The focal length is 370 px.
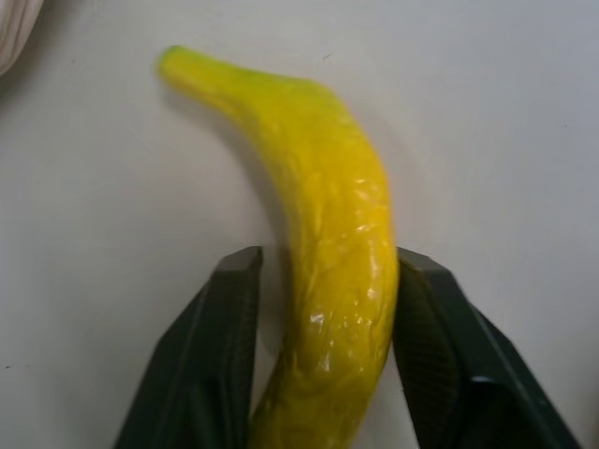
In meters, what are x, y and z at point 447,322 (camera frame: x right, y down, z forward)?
(0.026, 0.017, 0.062)

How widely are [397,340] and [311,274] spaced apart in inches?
0.98

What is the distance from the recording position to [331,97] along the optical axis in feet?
0.288

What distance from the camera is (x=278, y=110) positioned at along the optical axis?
0.083 metres

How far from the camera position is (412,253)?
8.5 centimetres

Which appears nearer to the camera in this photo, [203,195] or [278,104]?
[278,104]

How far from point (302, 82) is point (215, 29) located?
0.170 feet

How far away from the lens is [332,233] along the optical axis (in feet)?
0.242

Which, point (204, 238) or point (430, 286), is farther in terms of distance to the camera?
point (204, 238)

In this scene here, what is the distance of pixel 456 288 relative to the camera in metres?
0.068

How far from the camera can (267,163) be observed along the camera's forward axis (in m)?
0.087

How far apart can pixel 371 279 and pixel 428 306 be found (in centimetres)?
1.2

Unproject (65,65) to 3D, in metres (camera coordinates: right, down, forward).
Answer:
(-0.079, -0.055, 0.126)

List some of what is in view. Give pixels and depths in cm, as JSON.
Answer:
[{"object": "banana", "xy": [328, 253], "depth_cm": 7.3}]

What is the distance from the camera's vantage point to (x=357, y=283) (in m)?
0.071

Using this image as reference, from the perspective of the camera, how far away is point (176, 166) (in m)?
0.117

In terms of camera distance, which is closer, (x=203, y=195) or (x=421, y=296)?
(x=421, y=296)
